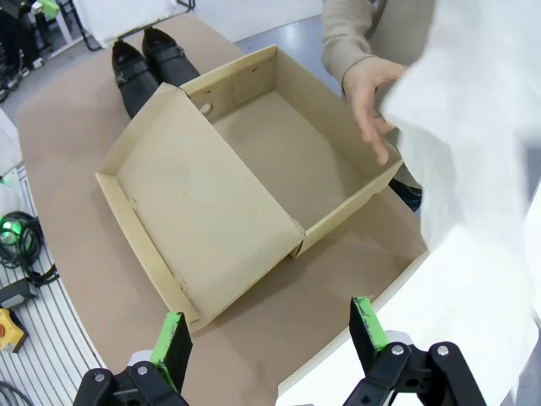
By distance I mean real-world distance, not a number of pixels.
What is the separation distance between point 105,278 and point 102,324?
0.258ft

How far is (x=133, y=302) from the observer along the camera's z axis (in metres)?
0.45

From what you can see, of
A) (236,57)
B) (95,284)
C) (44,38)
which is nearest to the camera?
(95,284)

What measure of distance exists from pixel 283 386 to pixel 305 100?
0.50 metres

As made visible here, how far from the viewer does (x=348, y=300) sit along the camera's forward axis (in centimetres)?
46.6

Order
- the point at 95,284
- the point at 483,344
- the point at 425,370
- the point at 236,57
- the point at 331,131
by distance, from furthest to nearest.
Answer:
the point at 236,57 > the point at 331,131 > the point at 95,284 > the point at 483,344 > the point at 425,370

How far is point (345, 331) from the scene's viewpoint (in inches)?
16.81

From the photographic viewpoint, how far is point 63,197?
51.6 cm

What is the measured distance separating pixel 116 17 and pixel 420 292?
278.0cm

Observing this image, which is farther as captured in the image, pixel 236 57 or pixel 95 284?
pixel 236 57

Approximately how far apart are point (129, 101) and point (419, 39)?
57.3cm

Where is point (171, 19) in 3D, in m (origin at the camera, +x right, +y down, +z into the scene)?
(-0.299, -0.568, 0.761)

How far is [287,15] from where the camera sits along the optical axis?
2.26m

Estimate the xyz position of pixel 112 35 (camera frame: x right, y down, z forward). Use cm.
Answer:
(-137.5, -150.9, 209.3)

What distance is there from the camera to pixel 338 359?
0.988 feet

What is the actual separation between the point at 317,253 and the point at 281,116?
0.957ft

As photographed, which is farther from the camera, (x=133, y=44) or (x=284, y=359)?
(x=133, y=44)

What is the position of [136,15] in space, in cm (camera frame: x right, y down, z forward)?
(-114.3, -164.8, 205.7)

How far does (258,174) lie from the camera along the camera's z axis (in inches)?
21.71

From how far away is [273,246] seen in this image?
15.61 inches

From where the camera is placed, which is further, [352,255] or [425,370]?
[352,255]

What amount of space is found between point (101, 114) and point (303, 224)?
513 mm

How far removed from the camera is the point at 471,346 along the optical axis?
36.5 centimetres
